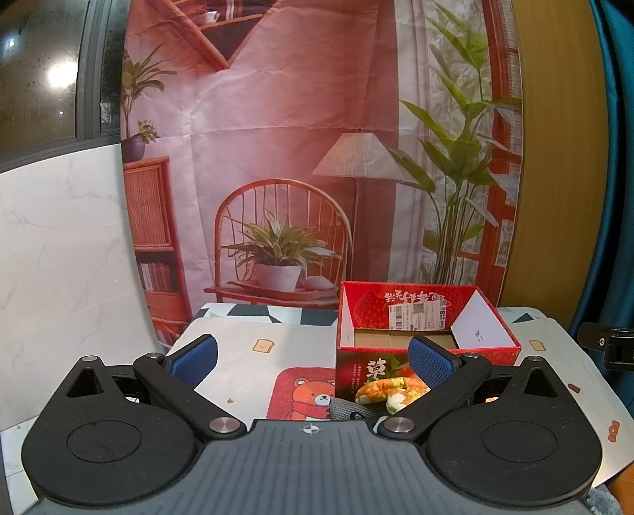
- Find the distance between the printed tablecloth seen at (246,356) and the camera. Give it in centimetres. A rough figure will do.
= 59
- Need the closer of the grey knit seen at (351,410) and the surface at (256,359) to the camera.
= grey knit seen at (351,410)
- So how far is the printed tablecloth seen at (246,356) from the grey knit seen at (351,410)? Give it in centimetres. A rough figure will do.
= 27
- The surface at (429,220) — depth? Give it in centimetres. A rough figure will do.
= 78
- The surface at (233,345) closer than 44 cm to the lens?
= No.
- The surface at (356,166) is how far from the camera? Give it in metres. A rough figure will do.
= 0.75
